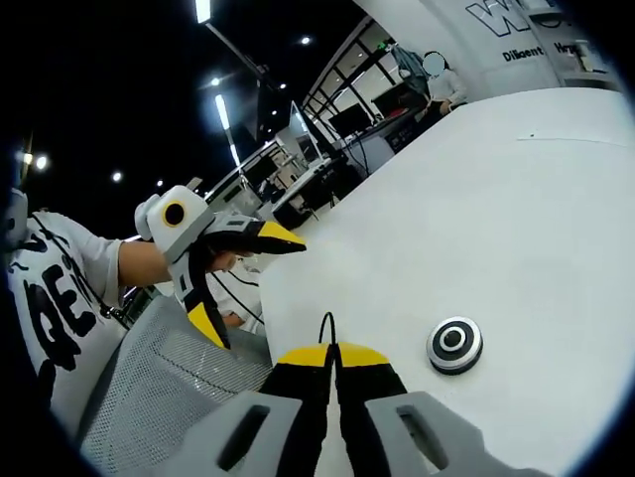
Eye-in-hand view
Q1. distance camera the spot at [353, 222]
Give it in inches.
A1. 17.2 inches

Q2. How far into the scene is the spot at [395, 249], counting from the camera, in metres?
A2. 0.274 metres

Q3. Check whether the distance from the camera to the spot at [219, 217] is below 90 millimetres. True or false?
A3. False

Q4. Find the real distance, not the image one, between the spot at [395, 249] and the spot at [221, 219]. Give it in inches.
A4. 8.9 inches

